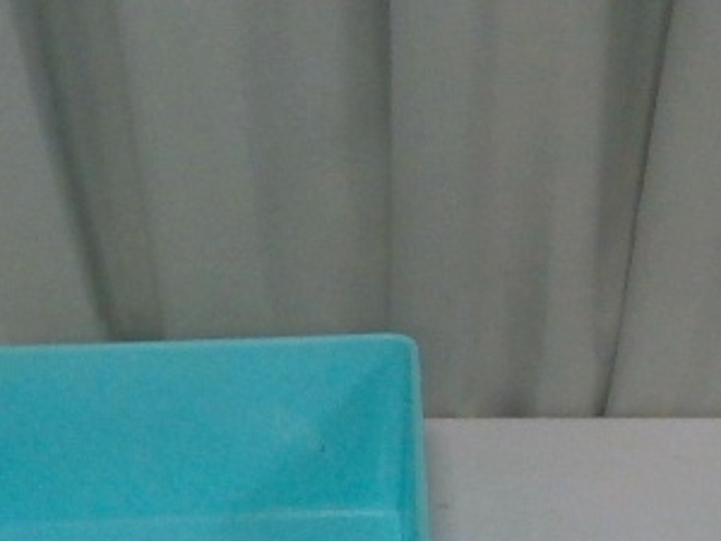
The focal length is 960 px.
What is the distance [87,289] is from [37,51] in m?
0.124

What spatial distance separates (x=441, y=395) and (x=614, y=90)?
0.204 meters

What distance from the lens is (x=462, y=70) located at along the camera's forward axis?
1.496 feet

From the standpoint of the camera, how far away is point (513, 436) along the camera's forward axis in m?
0.560

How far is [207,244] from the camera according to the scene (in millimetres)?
510

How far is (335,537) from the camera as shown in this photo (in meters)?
0.475

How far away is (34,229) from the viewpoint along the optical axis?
0.505 meters

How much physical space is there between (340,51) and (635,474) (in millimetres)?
276

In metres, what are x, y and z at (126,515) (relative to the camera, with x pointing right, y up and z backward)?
(-0.119, -0.125, -0.493)

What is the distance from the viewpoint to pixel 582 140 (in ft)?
1.548

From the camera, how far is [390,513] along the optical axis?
49.0cm

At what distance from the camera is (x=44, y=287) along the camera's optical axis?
0.522m

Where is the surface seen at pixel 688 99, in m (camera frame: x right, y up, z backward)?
(0.157, 0.082, -0.456)

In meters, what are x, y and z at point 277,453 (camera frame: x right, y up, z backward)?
(-0.041, -0.091, -0.478)

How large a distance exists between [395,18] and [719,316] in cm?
24.5

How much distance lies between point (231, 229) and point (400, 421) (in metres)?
0.134

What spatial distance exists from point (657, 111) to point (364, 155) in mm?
145

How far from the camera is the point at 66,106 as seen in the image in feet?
1.600
